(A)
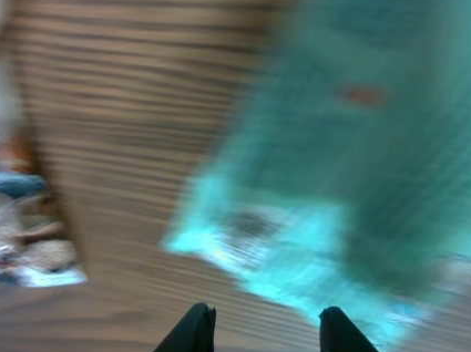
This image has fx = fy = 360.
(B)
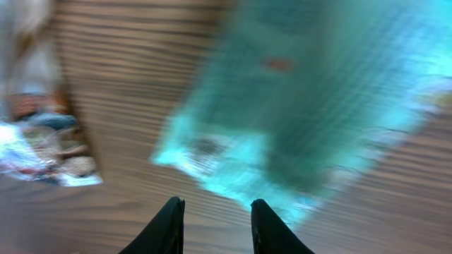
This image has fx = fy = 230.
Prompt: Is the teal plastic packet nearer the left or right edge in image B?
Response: Right.

